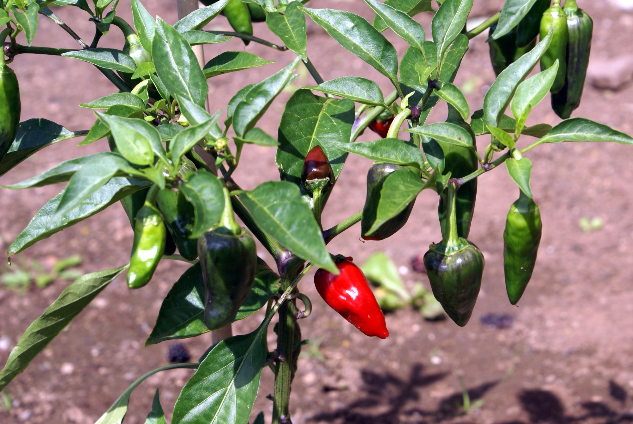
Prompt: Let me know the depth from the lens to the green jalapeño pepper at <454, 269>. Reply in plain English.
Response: Close to 21.4 in.

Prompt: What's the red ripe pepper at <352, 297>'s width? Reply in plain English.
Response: Approximately 1.2 in.

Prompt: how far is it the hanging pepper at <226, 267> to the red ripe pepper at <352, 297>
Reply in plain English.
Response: About 6.2 in.

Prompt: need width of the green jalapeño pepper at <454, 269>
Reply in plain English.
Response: 1.4 in, roughly.

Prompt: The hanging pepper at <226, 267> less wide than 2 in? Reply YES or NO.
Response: YES

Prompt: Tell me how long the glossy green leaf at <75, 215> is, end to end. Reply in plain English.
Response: It's 3.5 in long.

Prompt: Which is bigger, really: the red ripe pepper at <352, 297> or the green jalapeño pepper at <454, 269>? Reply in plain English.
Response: The green jalapeño pepper is bigger.

